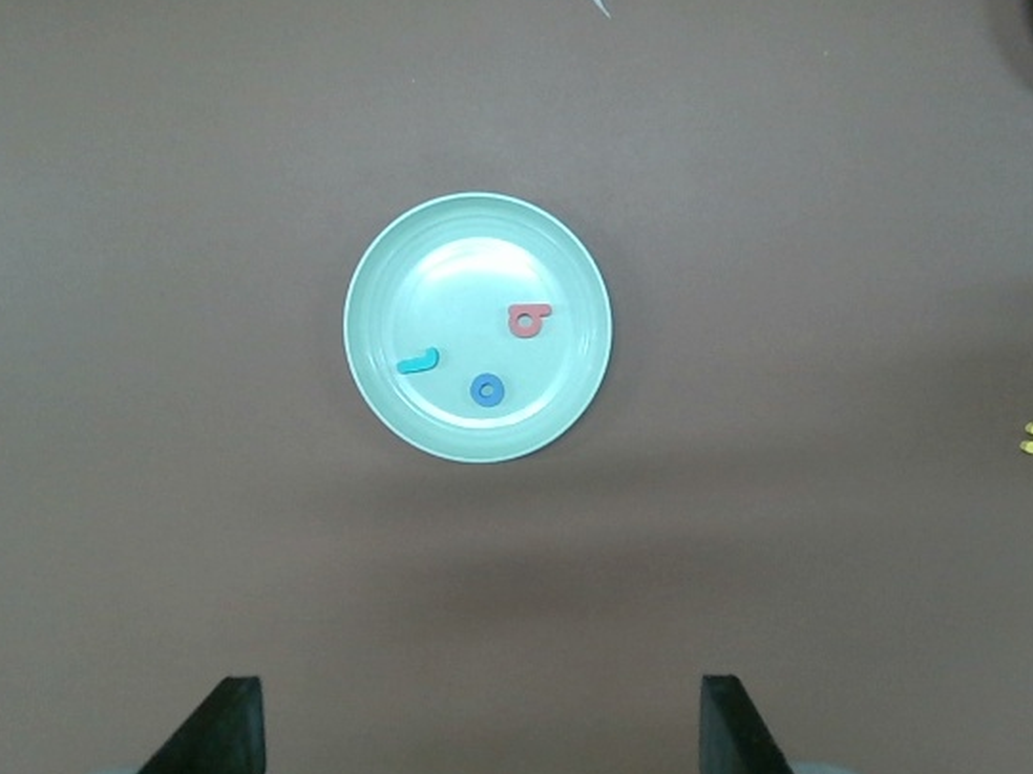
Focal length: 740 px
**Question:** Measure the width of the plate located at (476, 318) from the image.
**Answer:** 19.7 centimetres, roughly.

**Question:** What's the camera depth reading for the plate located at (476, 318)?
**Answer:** Depth: 56.3 centimetres.

